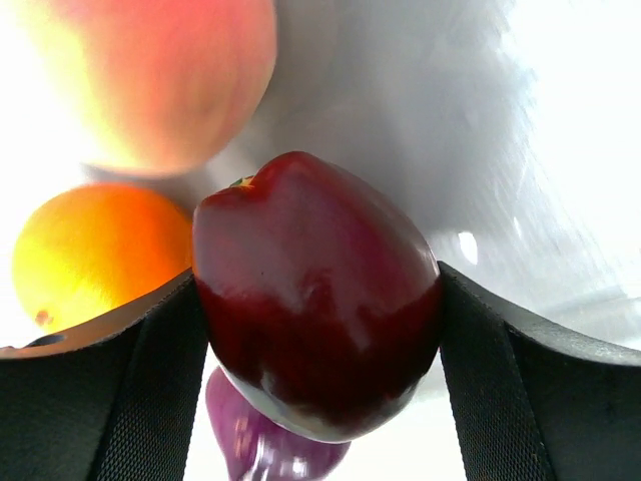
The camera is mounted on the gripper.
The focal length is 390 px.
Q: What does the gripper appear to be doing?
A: Gripping a piece of fruit
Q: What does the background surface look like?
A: A plain, pale white or grey surface
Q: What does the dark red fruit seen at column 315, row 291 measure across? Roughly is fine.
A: Roughly 0.07 m
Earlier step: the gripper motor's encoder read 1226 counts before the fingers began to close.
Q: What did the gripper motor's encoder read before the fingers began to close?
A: 1226 counts
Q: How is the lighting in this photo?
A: It is very bright, with parts of the background washed out to white.
